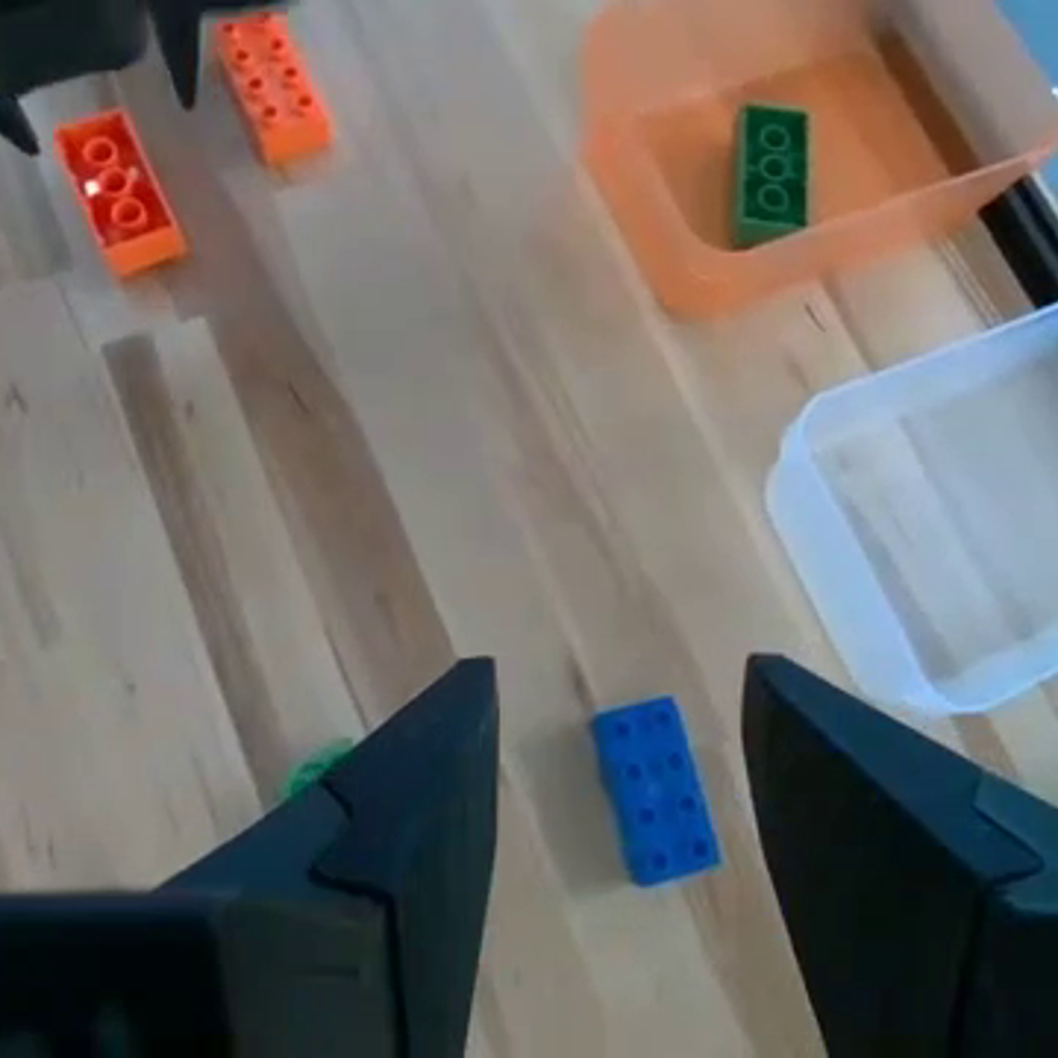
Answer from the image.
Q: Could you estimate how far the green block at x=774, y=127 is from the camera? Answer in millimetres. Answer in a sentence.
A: The depth of the green block at x=774, y=127 is 438 millimetres.
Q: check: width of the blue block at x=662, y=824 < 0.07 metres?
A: yes
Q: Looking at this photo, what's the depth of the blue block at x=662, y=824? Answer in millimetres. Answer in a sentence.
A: The blue block at x=662, y=824 has a depth from the camera of 348 millimetres.
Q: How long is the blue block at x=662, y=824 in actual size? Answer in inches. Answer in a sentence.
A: In the real world, the longest dimension of the blue block at x=662, y=824 is about 2.5 inches.
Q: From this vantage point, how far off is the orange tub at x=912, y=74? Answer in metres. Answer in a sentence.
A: From where the picture was taken, the orange tub at x=912, y=74 is about 0.472 metres away.
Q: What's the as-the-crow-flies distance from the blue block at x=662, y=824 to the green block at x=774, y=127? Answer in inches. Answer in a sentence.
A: The direct distance between the blue block at x=662, y=824 and the green block at x=774, y=127 works out to 12.3 inches.
